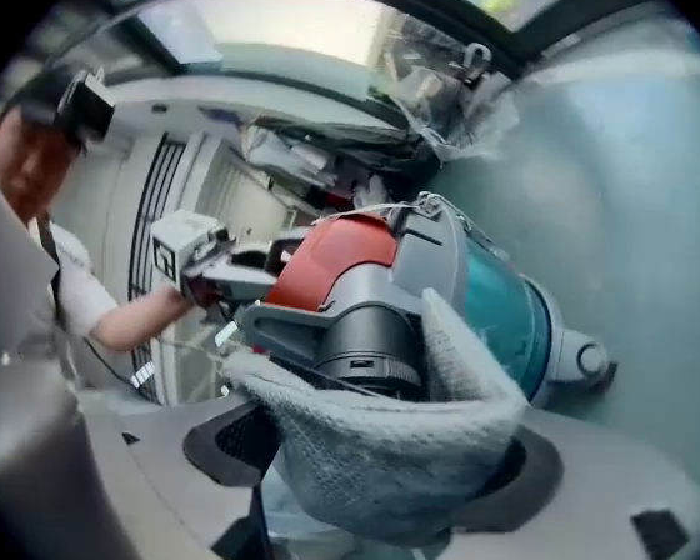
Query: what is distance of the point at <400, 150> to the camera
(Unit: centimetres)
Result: Close to 83.0 cm.
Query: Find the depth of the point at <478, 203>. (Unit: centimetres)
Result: Around 49.6 cm.
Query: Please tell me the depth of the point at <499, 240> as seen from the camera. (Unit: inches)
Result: 15.5 in, roughly.
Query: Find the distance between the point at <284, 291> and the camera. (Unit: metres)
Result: Looks like 0.141 m.
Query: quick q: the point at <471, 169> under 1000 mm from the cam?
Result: yes
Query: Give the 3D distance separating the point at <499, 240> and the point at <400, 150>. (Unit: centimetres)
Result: Close to 70.7 cm.
